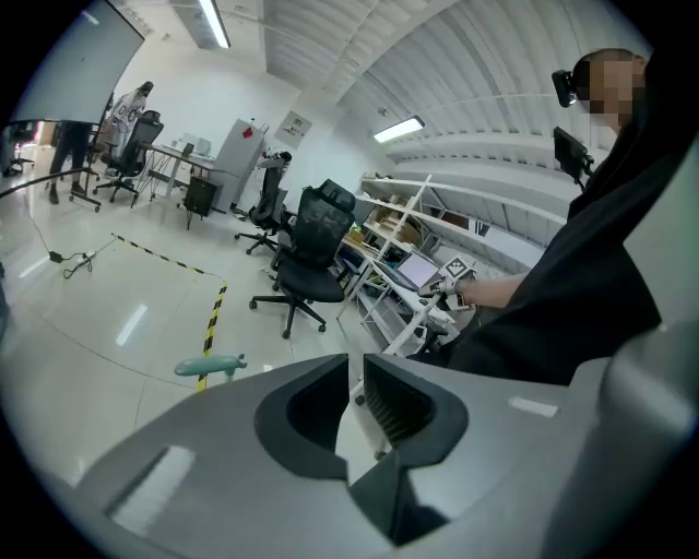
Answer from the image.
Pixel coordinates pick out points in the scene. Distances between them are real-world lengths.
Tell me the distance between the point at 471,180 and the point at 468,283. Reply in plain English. The real-world distance between the point at 471,180 and the point at 468,283 is approximately 260.1 cm.
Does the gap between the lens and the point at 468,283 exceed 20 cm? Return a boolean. True
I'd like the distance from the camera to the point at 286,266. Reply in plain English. The depth of the point at 286,266 is 109.9 cm.
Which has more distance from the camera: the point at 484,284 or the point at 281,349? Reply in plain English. Of the point at 281,349 and the point at 484,284, the one sitting further away is the point at 281,349.
